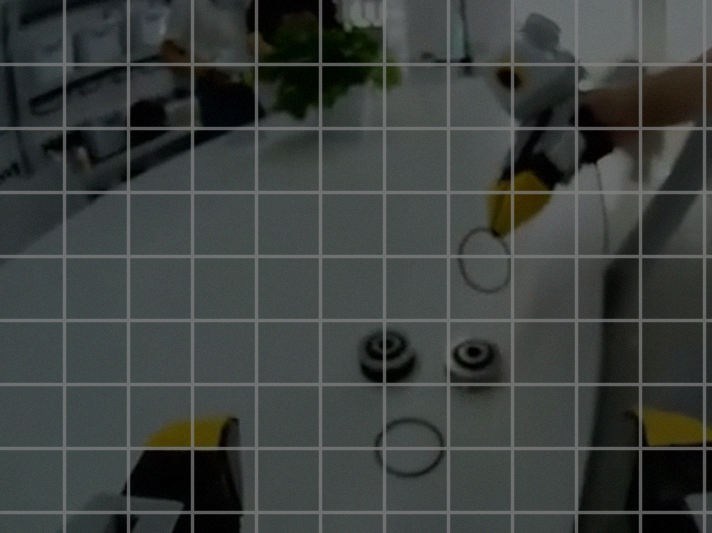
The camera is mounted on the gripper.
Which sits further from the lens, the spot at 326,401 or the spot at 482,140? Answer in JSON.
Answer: {"result": "spot at 482,140"}
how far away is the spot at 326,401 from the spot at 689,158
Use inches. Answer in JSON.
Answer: {"result_in": 14.4}
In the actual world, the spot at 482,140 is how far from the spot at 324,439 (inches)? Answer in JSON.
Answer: {"result_in": 27.4}
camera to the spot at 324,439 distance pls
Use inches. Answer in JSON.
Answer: {"result_in": 9.4}
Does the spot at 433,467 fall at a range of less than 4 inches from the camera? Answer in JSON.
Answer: {"result": false}
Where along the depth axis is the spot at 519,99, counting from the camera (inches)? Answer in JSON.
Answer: {"result_in": 10.8}
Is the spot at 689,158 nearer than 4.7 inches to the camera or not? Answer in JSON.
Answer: {"result": false}
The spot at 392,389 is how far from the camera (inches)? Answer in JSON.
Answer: {"result_in": 10.5}
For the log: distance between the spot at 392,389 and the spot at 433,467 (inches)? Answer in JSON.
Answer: {"result_in": 2.8}
